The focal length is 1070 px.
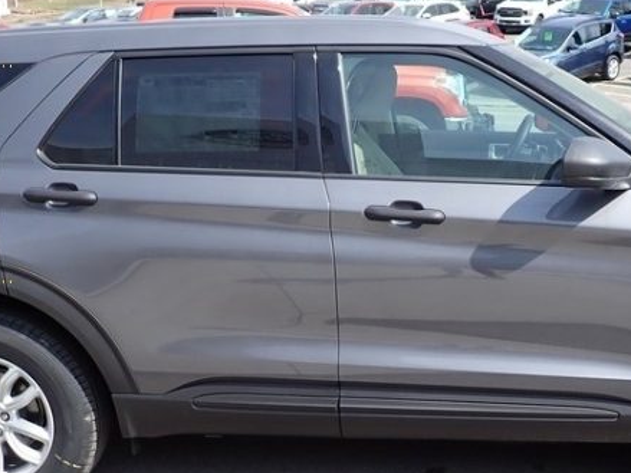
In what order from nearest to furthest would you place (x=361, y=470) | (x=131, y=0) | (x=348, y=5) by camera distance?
(x=361, y=470)
(x=348, y=5)
(x=131, y=0)

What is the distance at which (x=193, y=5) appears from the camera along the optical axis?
14.7 m

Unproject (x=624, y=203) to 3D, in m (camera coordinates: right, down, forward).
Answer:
(1.05, -0.11, 3.57)

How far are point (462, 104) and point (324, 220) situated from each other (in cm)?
66

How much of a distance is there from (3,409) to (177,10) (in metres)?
11.2

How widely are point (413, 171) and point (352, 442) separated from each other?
1.40 metres

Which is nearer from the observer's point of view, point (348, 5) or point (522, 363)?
point (522, 363)

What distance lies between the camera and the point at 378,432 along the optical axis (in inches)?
151

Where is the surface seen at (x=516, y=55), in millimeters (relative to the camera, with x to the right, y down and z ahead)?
(728, -653, 3860)

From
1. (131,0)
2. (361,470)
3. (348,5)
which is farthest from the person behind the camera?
(131,0)

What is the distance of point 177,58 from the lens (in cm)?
397

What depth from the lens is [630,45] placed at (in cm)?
2977

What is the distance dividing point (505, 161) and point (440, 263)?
448mm

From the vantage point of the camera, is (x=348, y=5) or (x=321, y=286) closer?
(x=321, y=286)

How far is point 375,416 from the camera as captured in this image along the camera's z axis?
12.4ft

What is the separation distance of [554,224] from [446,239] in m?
0.37

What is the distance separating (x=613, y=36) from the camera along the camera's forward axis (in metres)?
24.5

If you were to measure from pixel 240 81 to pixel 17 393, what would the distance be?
1.43m

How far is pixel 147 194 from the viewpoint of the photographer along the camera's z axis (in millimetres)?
3848

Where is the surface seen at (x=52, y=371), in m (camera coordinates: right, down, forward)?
(-0.95, 0.49, 3.93)

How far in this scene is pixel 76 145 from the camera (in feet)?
13.1

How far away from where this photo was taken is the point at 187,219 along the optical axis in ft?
12.5
